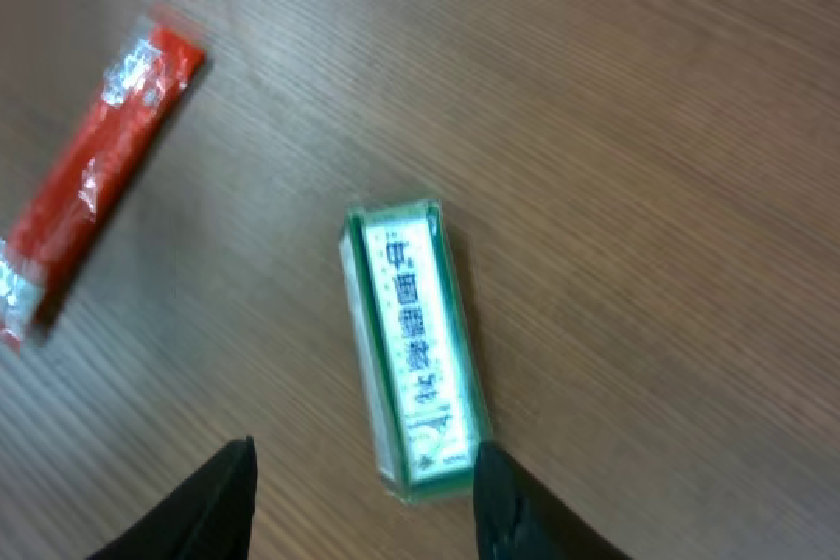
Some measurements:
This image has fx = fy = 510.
my fingertips and the red stick pack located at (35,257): how far apart? Answer in centimetres. Answer in a sentence.
=> The red stick pack is located 18.9 centimeters from the end effector's fingertips.
